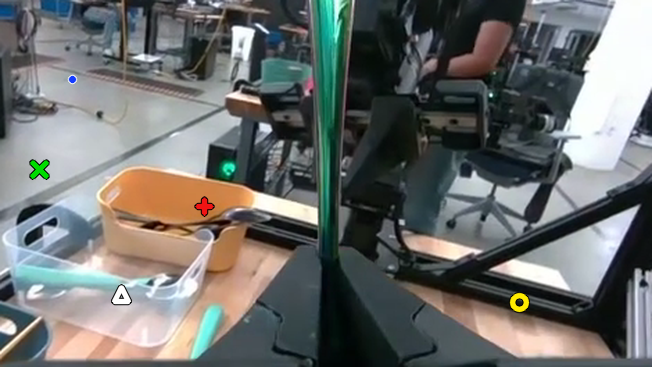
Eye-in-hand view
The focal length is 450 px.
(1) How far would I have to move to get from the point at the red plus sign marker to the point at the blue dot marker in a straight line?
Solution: 199.2 inches
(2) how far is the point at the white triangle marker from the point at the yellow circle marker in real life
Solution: 21.6 inches
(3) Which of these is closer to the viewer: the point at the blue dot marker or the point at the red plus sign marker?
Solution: the point at the red plus sign marker
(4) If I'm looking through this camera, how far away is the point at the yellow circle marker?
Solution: 26.8 inches
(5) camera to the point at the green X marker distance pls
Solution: 106.4 inches
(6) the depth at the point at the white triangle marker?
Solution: 18.2 inches
